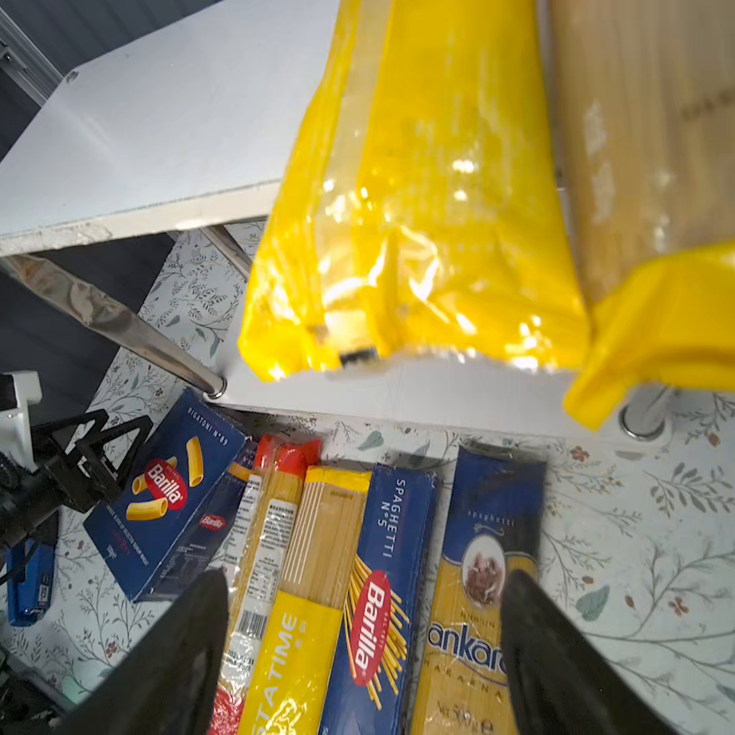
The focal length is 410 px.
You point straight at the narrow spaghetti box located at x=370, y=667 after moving 0.9 centimetres to the right and 28.9 centimetres down.
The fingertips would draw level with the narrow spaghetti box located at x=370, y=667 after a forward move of 14.0 centimetres.
